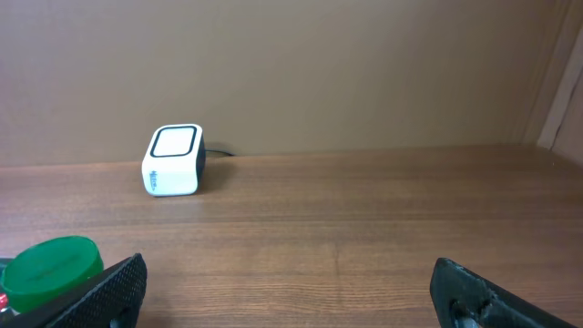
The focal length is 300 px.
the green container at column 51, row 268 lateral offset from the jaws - 19.9 centimetres left
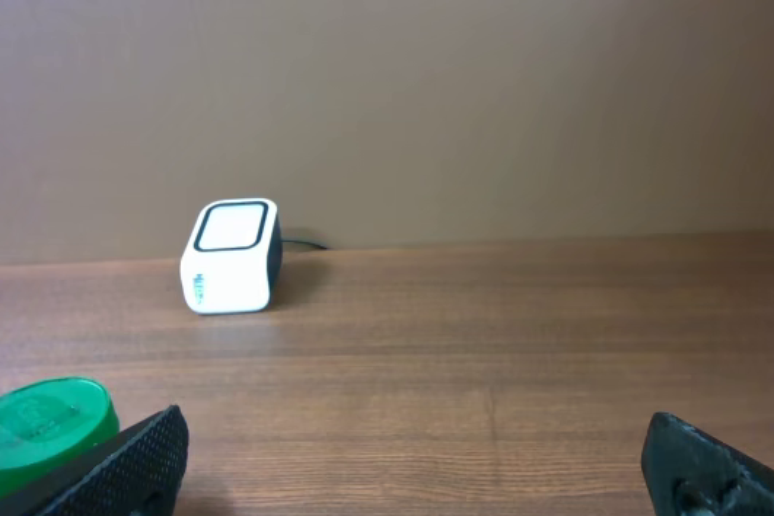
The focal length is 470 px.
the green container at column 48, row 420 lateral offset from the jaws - 19.6 centimetres left
